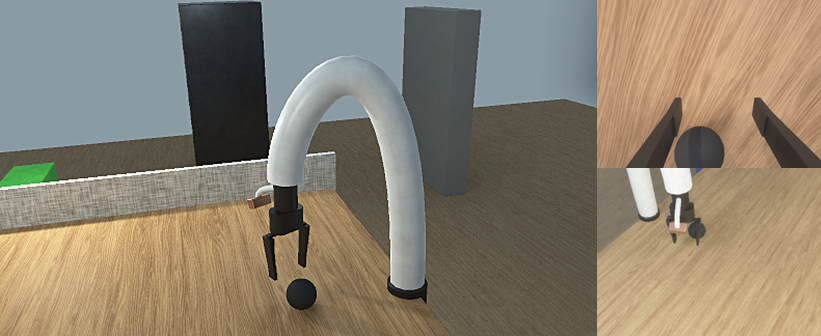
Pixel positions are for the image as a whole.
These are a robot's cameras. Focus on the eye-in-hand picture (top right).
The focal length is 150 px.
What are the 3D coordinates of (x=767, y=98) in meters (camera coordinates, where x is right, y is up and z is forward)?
(0.082, -0.020, 0.205)

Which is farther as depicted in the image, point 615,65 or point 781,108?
point 781,108

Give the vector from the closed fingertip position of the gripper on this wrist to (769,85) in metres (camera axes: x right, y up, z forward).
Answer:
(0.072, 0.023, 0.039)

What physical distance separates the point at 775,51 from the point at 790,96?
2.70 inches

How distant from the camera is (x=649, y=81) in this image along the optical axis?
0.195m

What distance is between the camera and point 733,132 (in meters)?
0.226

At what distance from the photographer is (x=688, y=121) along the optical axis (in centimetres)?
21.8

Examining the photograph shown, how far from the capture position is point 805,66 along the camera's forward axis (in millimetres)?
188

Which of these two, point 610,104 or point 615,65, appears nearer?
point 615,65

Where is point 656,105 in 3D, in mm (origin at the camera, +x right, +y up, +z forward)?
(-75, -31, 208)

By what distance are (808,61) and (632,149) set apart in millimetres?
290

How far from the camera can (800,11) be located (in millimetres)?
165

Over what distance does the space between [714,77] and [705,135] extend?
0.074 meters

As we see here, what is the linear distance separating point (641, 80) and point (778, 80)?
182mm

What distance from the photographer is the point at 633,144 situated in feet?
0.771

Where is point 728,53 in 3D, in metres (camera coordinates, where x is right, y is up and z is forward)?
(0.024, 0.038, 0.182)

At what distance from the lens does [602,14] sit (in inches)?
6.51

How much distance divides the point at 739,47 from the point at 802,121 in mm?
151

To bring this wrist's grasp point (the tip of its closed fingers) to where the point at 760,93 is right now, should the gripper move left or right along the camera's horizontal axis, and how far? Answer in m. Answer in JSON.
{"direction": "right", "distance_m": 0.063}

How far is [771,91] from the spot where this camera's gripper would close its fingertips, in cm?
8.9

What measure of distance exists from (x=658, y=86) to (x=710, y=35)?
95mm

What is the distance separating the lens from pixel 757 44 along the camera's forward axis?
17.8 cm

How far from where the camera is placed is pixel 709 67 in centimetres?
18.8
